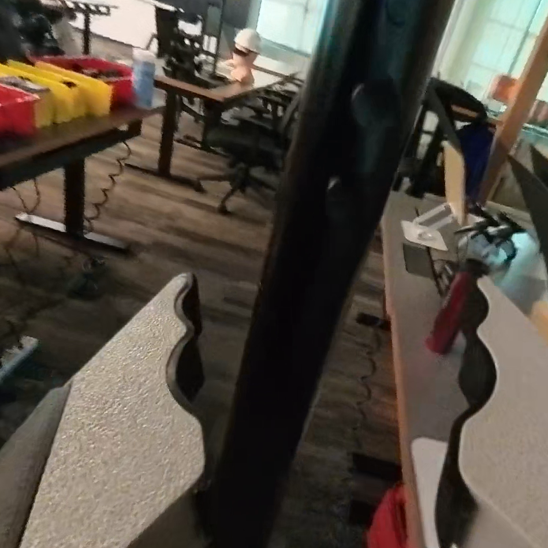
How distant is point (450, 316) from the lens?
38.01 inches

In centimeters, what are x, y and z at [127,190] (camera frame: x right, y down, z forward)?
(-94.4, -53.7, 334.0)

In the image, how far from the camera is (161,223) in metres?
3.032

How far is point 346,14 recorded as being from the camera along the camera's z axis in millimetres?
177

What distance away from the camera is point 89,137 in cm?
183.7

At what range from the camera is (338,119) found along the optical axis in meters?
0.188

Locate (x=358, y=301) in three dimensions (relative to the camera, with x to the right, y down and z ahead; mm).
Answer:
(518, 176, 2712)

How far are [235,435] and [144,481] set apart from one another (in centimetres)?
22.0

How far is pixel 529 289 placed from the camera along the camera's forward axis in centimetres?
156.0

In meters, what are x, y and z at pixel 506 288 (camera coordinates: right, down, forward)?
(0.813, 0.054, 1.522)

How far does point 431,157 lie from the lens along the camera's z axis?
3.423 metres

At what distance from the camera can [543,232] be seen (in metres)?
0.502

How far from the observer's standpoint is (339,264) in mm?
213
